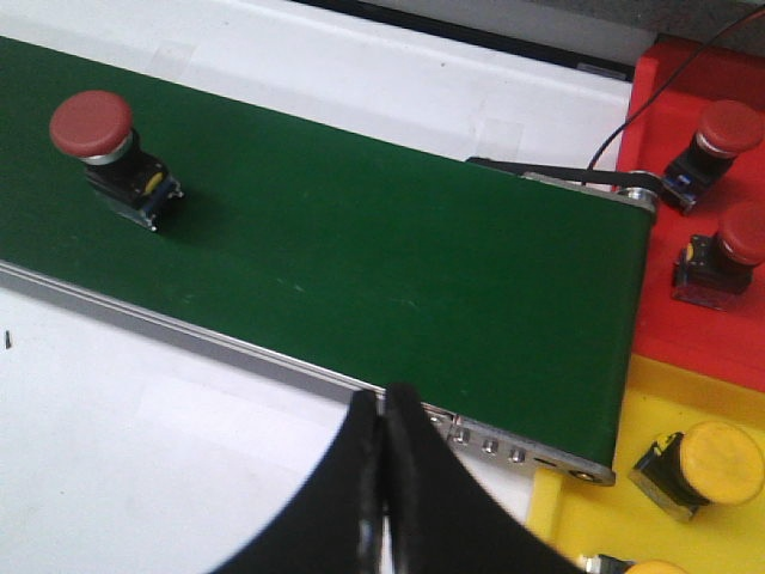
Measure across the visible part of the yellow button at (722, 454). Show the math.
Actual size ≈ 3.6 cm
Endpoints: (722, 422), (722, 502)
Apparent size = 502 - 422 = 80 px
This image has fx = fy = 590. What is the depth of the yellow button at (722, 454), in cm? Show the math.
Depth = focal length * actual size / apparent size = 590 * 3.6 / 80 = 26.6 cm
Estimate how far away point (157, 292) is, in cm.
32.2
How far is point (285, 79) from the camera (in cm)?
47.5
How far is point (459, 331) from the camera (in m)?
0.310
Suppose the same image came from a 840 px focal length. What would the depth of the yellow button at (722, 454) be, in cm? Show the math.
Depth = focal length * actual size / apparent size = 840 * 3.6 / 80 = 37.8 cm
